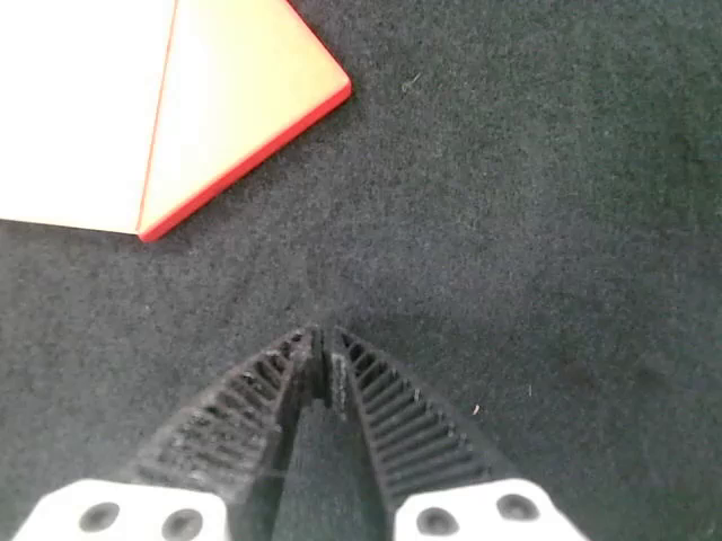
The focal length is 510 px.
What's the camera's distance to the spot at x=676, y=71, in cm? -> Approximately 16.2 centimetres.
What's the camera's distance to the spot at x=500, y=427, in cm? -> Approximately 14.3 centimetres.
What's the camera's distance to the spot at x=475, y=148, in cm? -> Approximately 16.3 centimetres.
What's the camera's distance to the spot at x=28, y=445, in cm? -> Approximately 14.2 centimetres.
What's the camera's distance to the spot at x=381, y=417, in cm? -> Approximately 9.8 centimetres.
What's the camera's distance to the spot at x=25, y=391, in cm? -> Approximately 14.9 centimetres.
